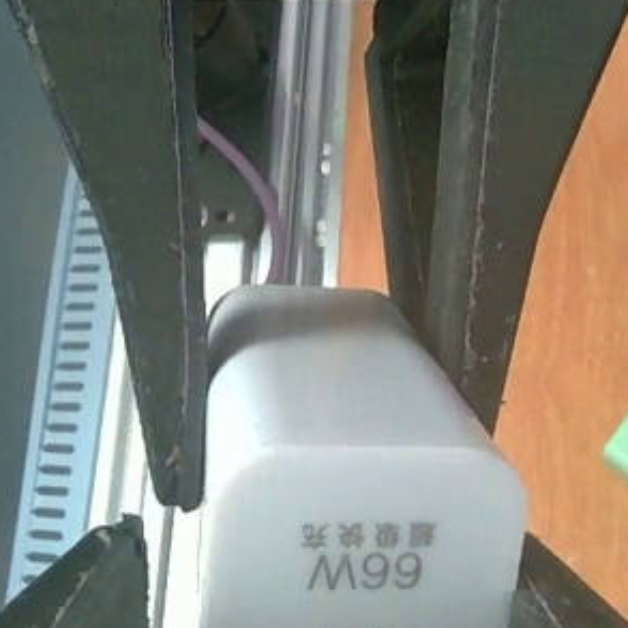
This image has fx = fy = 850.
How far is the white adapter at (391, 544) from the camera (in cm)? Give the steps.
Actual span ≈ 2.8 cm
Endpoints: (202, 539), (519, 549)
Apparent span = √((519 − 202)² + (549 − 539)²) = 317 px
Depth = focal length × actual span ÷ apparent span = 850 × 2.8 ÷ 317 = 7.5 cm
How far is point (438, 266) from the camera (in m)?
0.100
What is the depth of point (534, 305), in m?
0.405
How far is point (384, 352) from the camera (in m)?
0.095
